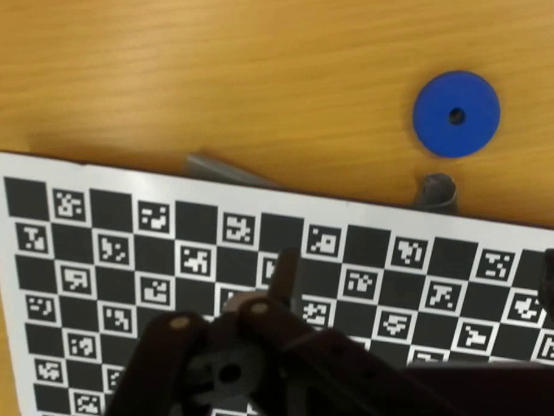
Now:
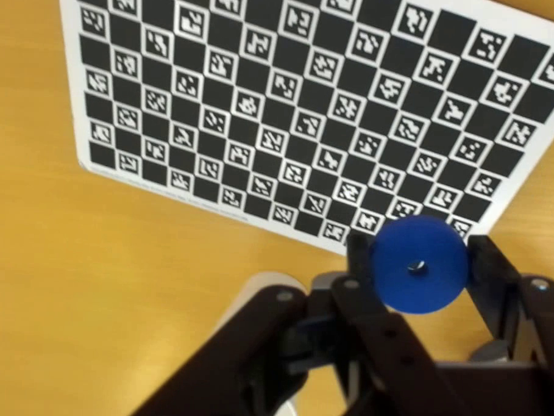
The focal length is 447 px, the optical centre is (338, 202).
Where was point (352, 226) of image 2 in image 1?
out of view
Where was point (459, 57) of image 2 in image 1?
[467, 280]
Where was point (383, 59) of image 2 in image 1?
[380, 295]
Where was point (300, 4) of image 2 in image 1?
[277, 255]
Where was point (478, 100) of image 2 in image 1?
[499, 321]
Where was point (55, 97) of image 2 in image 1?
out of view
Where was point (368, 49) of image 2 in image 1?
[362, 288]
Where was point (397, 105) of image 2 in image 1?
[407, 341]
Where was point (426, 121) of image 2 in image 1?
[446, 351]
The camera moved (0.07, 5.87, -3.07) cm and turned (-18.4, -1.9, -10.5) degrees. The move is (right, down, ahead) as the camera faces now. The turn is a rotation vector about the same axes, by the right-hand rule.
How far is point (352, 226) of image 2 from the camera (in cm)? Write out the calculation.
In image 1: out of view, so can't triangulate
Depth by eye ≈ 33.0 cm
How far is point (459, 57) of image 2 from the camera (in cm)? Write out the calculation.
In image 1: (467, 280)
Lens distortion: small
Corrected for the turn = (467, 280) rotated by (18.4, 1.9, 10.5) degrees = (478, 160)
Parallax in y = 160 - 57 = 103 px
Pixels from centre = 160 - 202 = -42 px
Depth = (focal length * move down - pixels from centre * move ahead) / parallax = (447 * 5.87 - (-42) * (-3.07)) / 103 = (2623.89 - 128.94) / 103 = 2494.95 / 103 = 24.2 cm
